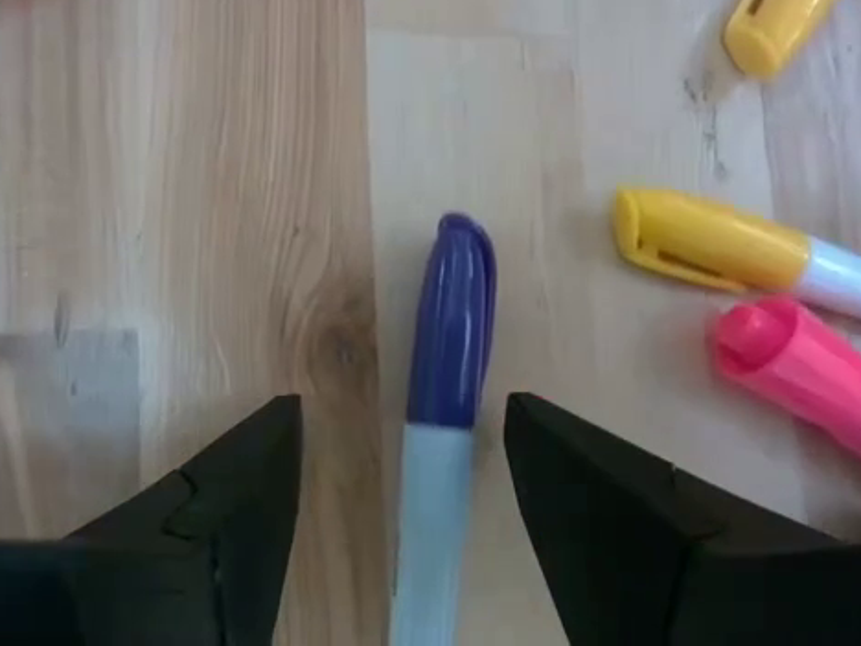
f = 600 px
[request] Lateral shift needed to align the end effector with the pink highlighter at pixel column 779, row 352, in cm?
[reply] right by 6.7 centimeters
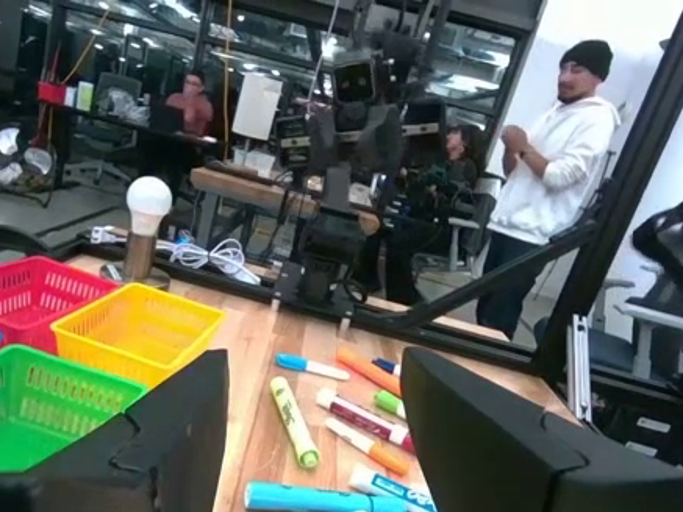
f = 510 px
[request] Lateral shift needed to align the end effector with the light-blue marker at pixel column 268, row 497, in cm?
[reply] left by 1.5 centimeters
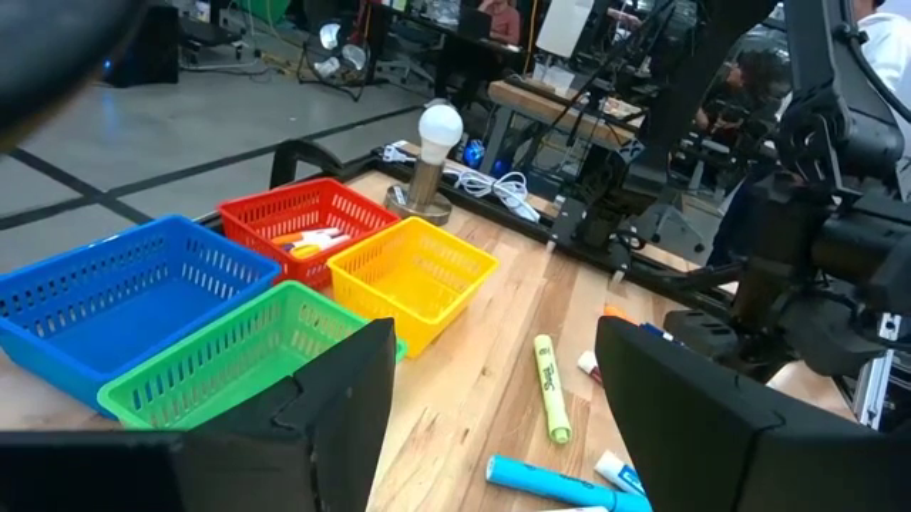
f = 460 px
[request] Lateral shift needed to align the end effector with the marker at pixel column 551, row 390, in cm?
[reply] right by 7.2 centimeters
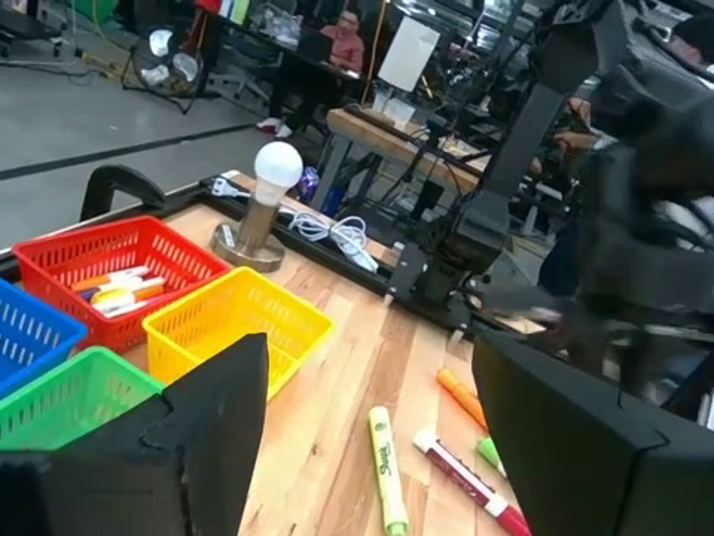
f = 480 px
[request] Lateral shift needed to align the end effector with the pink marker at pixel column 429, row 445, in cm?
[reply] right by 7.8 centimeters
